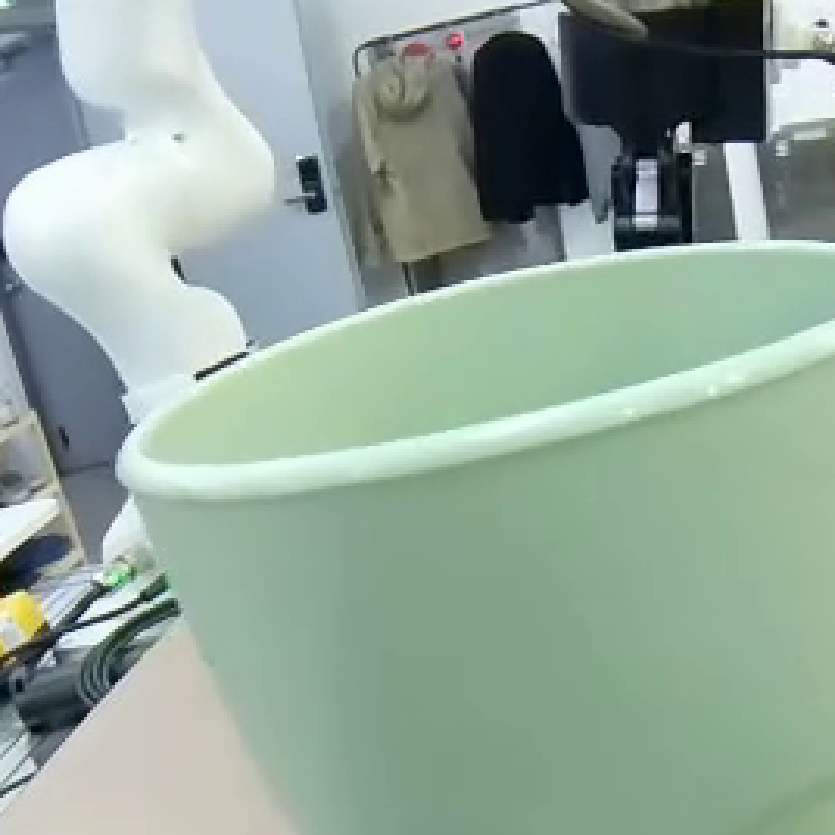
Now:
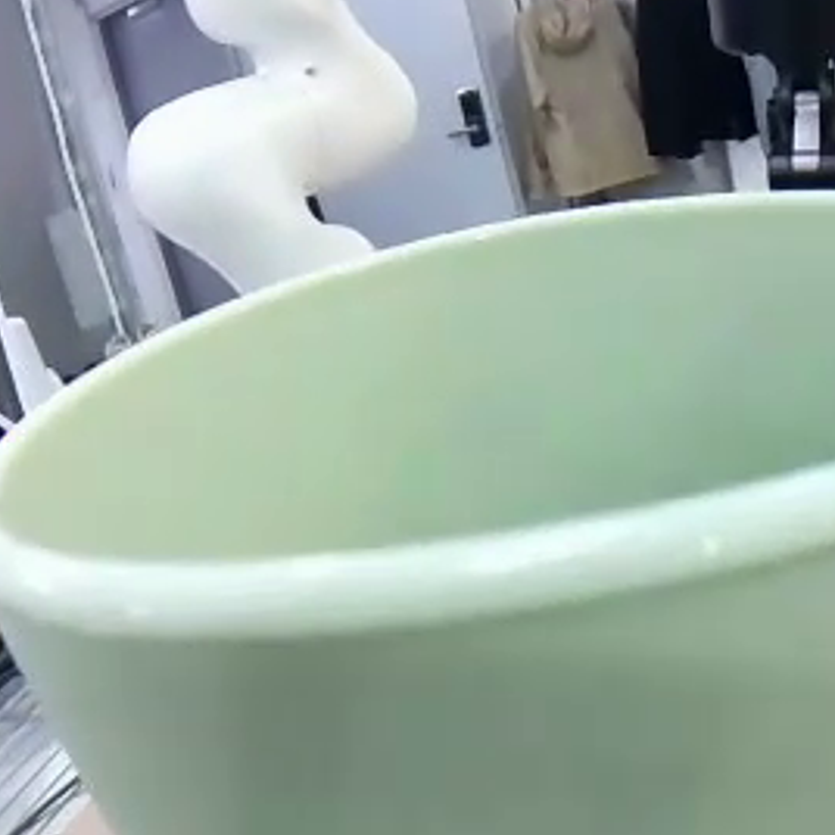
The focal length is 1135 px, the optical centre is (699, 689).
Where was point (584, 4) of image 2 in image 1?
[421, 70]
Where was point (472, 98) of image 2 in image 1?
[310, 163]
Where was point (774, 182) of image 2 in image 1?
[618, 242]
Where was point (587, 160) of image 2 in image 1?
[421, 225]
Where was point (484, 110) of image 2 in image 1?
[321, 176]
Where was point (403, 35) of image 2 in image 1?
[245, 100]
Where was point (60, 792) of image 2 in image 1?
out of view
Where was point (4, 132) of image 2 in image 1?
out of view
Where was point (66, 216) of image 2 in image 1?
out of view
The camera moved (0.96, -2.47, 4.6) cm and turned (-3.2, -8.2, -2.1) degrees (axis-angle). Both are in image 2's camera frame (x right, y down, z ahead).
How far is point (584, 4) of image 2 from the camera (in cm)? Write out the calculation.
Same point in image 1: (421, 70)
Lens distortion: too large to triangulate
Depth by eye: about 334.6 cm
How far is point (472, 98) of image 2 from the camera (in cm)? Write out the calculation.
Same point in image 1: (310, 163)
Lens distortion: too large to triangulate
Depth by eye: about 343.4 cm
